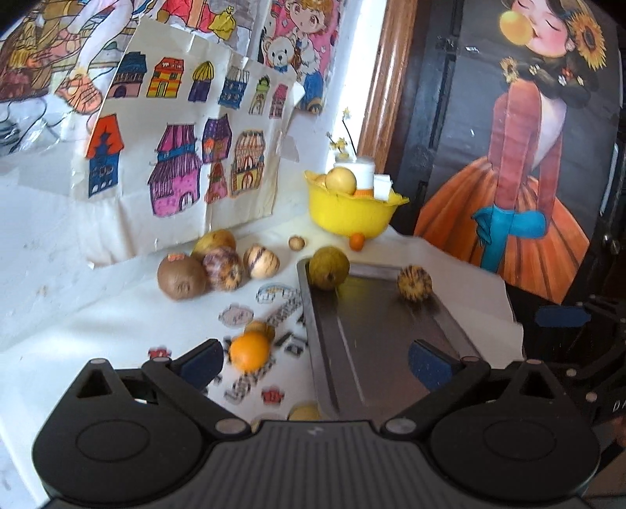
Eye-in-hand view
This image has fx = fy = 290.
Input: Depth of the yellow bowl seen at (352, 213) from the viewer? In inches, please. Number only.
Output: 20.4
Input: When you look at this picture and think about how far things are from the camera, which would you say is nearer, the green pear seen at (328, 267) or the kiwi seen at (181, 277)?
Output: kiwi
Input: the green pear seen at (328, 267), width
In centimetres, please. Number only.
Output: 5.3
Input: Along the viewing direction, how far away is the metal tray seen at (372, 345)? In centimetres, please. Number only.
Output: 30.6
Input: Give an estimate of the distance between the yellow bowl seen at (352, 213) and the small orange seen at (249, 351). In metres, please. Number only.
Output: 0.355
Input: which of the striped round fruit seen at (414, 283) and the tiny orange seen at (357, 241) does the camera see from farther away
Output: tiny orange
